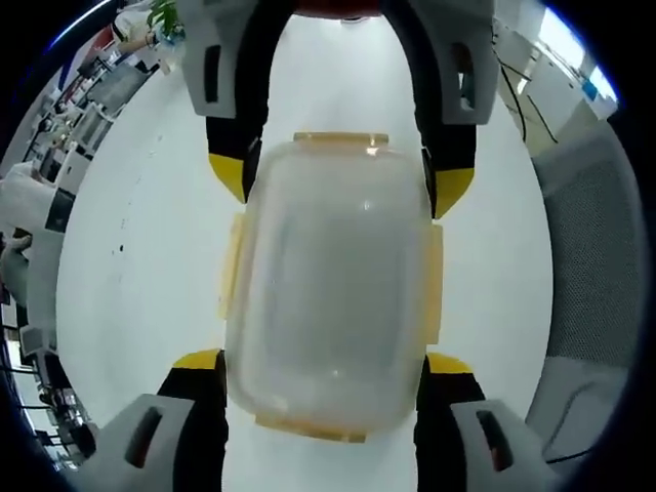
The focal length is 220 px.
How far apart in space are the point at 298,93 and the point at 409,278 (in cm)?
27.5

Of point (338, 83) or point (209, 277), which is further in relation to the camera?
point (338, 83)

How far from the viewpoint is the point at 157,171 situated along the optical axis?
0.814 feet

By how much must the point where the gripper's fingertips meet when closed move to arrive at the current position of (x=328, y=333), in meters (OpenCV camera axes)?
(0.005, -0.002, 0.002)

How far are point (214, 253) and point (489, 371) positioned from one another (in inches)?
11.61

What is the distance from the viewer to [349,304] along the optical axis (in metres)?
0.13

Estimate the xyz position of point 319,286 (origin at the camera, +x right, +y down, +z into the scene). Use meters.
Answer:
(-0.003, 0.020, 0.135)

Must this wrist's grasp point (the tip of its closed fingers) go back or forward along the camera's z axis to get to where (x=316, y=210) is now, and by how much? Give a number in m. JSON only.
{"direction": "forward", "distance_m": 0.021}

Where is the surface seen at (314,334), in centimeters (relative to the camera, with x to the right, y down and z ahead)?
(-0.6, 5.0, 12.7)

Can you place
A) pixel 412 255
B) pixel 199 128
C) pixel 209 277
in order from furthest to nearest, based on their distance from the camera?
pixel 199 128, pixel 209 277, pixel 412 255

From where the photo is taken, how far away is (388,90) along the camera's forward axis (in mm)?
223

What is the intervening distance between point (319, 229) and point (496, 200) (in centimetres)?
19.5

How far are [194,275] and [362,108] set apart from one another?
10.62 inches

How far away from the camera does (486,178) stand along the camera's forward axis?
18.0cm

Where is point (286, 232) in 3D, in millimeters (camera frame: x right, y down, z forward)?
(-26, -14, 145)

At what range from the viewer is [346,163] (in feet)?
0.48

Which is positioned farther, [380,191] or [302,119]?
[302,119]

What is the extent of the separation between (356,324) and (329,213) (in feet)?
0.24

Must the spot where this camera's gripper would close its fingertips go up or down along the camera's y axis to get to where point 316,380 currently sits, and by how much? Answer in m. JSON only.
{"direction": "down", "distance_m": 0.028}

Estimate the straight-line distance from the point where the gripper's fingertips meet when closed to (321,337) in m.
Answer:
0.002

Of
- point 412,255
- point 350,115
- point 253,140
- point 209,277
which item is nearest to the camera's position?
point 253,140

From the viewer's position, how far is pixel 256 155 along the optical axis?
0.328 ft

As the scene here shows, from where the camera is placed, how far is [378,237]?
0.447 feet

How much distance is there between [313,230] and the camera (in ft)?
0.47

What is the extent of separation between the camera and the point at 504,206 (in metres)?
0.17

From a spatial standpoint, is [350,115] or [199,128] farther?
[199,128]

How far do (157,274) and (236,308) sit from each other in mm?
157
